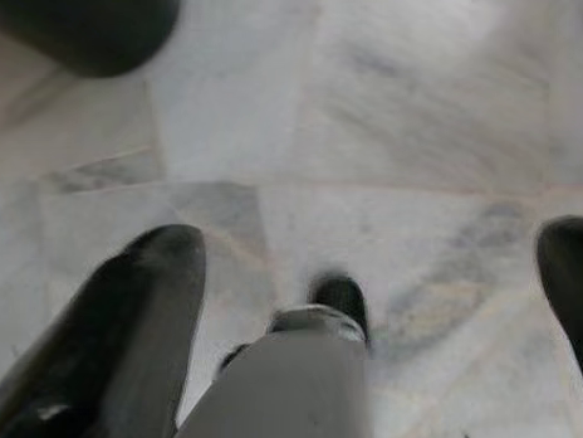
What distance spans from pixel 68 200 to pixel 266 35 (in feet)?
1.245

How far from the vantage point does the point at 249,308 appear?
0.683m

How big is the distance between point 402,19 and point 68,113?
0.522m

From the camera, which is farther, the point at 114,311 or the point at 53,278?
the point at 53,278

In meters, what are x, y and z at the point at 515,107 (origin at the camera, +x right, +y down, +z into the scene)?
(0.289, -0.144, 0.646)

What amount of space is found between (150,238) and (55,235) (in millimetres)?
752

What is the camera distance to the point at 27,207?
0.790 metres

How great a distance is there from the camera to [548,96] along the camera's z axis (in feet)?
2.106

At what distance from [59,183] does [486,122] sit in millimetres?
620

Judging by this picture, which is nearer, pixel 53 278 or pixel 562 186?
pixel 562 186

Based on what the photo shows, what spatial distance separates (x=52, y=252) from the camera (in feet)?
2.495

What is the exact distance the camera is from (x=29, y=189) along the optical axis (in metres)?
0.796

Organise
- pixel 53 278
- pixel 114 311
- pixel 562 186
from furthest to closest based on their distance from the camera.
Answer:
pixel 53 278 > pixel 562 186 > pixel 114 311

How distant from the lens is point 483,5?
66.2cm

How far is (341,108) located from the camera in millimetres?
679

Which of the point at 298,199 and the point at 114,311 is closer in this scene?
the point at 114,311

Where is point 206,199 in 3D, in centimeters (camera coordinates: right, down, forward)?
(-11.6, -2.7, 70.5)

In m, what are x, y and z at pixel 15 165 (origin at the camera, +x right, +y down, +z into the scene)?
(-0.433, -0.084, 0.813)

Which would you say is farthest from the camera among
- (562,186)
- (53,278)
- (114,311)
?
(53,278)

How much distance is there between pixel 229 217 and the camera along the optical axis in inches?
27.43

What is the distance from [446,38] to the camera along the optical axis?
66.5cm

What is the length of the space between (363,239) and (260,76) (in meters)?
0.265

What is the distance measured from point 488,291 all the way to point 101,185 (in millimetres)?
556
